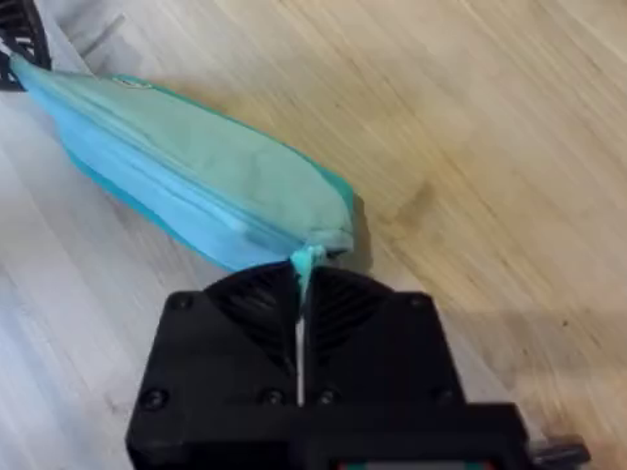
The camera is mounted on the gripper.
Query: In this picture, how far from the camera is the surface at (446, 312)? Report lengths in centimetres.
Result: 29.6 centimetres
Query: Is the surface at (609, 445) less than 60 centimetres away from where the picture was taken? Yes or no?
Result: Yes
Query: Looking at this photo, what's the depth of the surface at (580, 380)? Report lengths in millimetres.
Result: 279 millimetres
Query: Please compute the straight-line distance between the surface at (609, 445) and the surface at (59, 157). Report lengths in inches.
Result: 15.8 inches
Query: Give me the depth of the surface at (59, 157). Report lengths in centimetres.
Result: 35.0 centimetres
